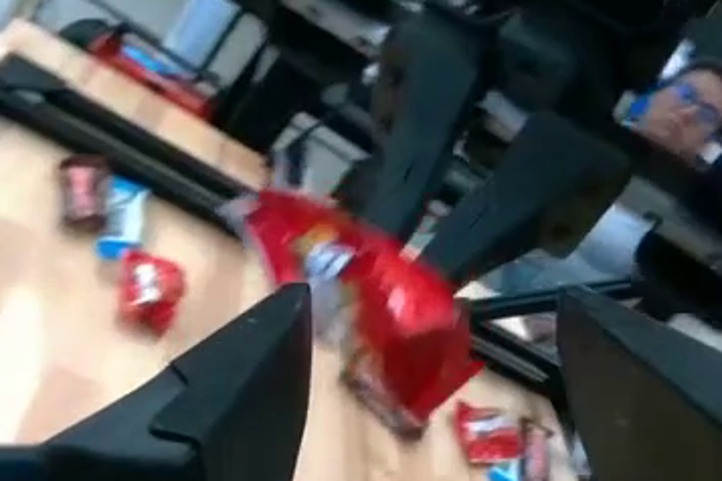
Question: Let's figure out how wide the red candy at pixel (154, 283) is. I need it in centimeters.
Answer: ~4.9 cm

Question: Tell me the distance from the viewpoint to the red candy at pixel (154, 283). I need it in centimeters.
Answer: ~53.5 cm

